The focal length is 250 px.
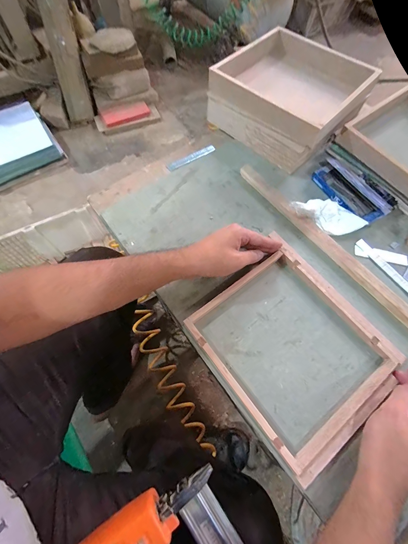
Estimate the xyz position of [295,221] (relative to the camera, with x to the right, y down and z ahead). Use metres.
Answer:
(0.150, -0.083, 0.415)

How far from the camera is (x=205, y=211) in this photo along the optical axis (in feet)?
1.42

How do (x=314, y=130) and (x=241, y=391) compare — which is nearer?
(x=241, y=391)

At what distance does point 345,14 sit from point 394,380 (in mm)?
2323

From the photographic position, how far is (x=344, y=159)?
46.2cm

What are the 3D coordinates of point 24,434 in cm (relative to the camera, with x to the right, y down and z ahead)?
(-24.7, 22.3, 34.9)

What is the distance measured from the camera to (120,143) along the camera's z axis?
1.21m

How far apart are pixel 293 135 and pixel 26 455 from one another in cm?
61.8

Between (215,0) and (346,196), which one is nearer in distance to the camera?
(346,196)

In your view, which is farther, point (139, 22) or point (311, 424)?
point (139, 22)

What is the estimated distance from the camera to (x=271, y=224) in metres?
0.42

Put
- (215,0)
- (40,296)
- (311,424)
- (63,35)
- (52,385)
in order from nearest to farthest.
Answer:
(40,296) → (311,424) → (52,385) → (63,35) → (215,0)

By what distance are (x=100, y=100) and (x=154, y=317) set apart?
3.510 ft

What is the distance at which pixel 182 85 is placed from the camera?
4.756 feet

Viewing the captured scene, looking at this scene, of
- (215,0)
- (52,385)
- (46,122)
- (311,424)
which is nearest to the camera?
(311,424)

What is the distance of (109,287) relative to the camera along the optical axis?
292 millimetres

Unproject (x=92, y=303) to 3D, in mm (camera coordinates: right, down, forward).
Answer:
(-128, 36, 291)

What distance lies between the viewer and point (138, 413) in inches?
28.24

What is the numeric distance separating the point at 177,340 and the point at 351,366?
22.16 inches

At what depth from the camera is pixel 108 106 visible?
119.5 cm

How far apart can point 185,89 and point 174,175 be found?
1.31 meters

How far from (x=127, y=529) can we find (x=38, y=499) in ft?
0.49

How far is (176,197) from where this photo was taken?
1.453ft
